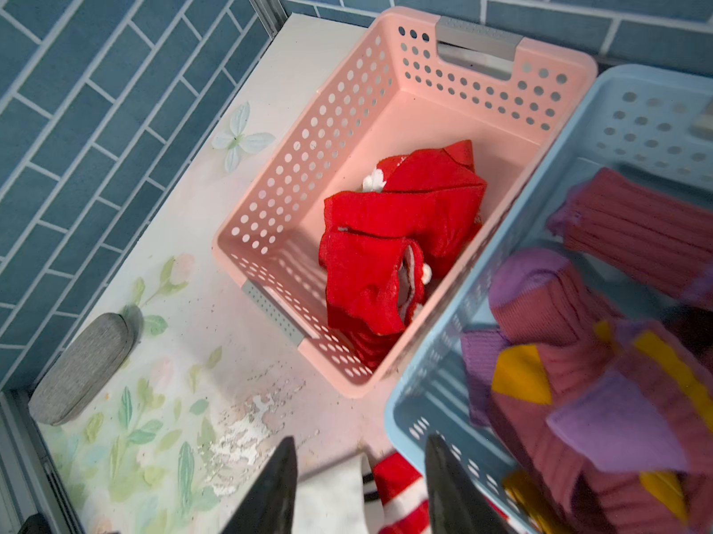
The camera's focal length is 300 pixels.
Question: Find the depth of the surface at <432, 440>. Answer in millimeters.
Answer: ~89 mm

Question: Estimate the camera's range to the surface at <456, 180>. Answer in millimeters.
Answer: ~270 mm

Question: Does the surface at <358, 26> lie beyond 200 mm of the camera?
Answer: yes

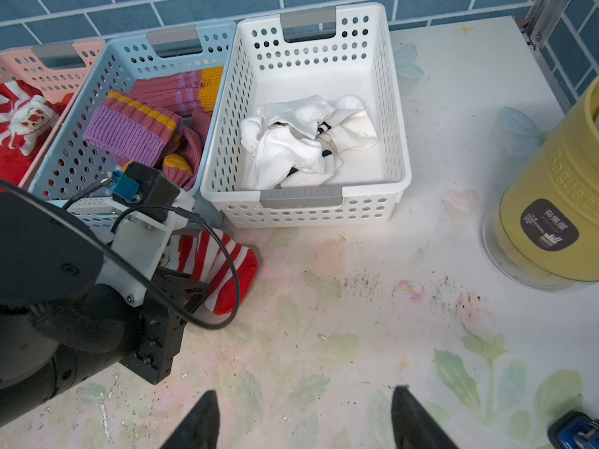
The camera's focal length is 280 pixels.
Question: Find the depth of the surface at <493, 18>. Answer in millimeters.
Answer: ~498 mm

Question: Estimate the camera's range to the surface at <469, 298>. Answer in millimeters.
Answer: ~289 mm

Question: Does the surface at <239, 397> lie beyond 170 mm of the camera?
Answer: yes

